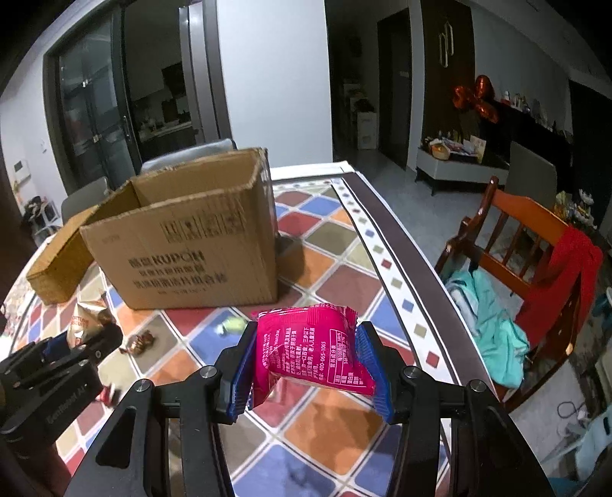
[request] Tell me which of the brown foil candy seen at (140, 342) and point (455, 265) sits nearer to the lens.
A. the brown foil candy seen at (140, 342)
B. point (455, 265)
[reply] A
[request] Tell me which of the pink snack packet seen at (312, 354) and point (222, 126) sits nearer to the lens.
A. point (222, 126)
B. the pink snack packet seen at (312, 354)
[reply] B
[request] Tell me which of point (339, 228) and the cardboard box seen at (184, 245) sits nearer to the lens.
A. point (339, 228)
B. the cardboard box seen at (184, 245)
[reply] B
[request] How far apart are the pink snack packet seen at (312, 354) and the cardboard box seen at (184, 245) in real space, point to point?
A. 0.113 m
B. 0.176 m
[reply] B
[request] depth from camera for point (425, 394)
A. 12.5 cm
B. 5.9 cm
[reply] B
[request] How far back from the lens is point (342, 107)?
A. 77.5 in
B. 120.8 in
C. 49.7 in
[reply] B
